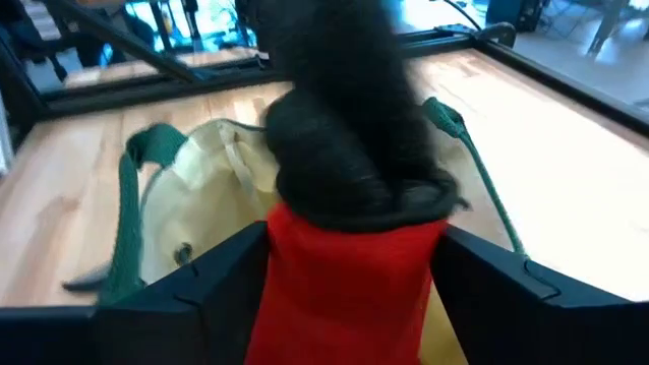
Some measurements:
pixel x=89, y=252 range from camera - 292 millimeters
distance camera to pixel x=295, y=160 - 89 millimeters
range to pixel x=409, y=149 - 92 millimeters
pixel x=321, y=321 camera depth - 102 millimeters
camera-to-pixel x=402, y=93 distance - 88 millimeters
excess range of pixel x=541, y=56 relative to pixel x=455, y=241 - 2594 millimeters
